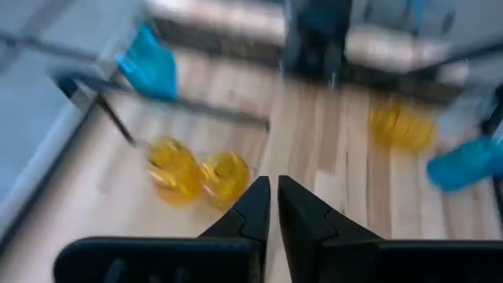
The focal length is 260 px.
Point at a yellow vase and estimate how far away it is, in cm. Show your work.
Position in the image: (225, 172)
Opposite edges: (208, 195), (241, 158)
Size in pixels = sqrt((241 - 208)**2 + (195 - 158)**2) = 50 px
Physical size ~ 6.0 cm
Depth = focal length * physical size / size in pixels = 260 * 6.0 / 50 = 31.2 cm
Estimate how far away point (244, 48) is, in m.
0.553
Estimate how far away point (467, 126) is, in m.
0.508
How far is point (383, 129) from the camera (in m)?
0.468
